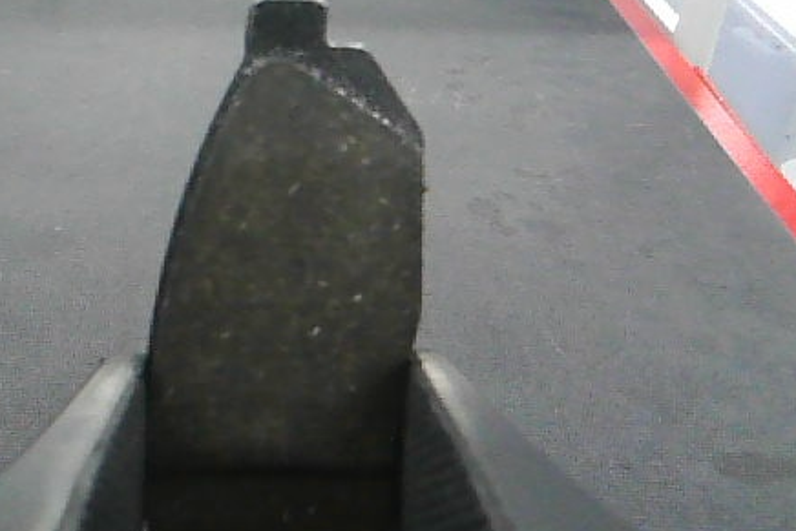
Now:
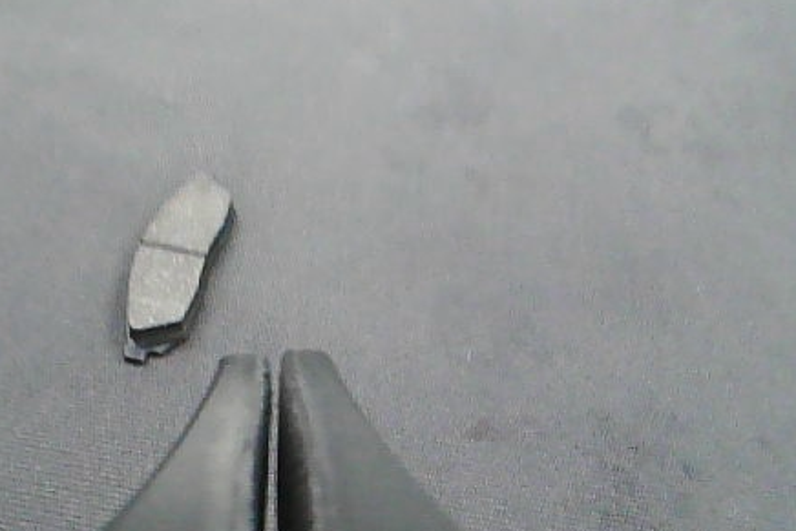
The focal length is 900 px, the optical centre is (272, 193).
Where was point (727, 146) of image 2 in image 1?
[567, 222]
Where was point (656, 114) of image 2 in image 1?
[503, 201]
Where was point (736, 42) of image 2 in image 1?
[566, 138]
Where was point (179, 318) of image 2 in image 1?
hidden
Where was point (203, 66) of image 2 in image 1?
[90, 200]
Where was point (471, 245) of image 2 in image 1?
hidden
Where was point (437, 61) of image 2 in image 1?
hidden
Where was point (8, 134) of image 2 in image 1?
out of view
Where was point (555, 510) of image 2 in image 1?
out of view
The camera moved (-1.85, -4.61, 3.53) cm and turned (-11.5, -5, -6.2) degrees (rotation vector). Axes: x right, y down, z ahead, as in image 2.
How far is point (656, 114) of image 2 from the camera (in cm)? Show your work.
Match in image 1: (503, 201)
Lens distortion: small
Without the rotation = (503, 201) rotated by (11.5, 5, 6.2) degrees = (601, 47)
Parallax in y = 47 - 114 = -67 px
Pixels from centre = 47 - 193 = -146 px
Depth = (focal length × move down - pixels from centre × move ahead) / parallax = (900 × (-4.61) - (-146) × 3.53) / (-67) = (-4149 - (-515.38)) / (-67) = -3633.62 / (-67) = 54.2 cm
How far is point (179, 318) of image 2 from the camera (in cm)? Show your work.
Match in image 1: hidden, so can't triangulate
Depth by eye ≈ 39.9 cm
